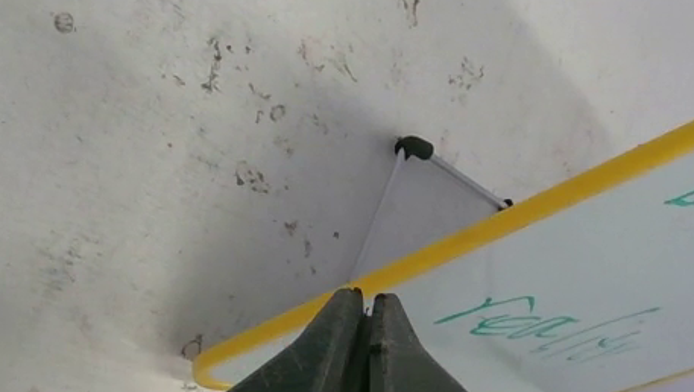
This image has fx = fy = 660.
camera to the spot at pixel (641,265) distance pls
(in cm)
23.7cm.
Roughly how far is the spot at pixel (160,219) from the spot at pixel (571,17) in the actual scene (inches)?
14.4in.
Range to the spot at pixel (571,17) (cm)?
49.5cm.
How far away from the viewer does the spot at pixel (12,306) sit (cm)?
23.0cm.
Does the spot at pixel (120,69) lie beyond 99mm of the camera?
Yes.
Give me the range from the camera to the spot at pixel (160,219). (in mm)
267mm.
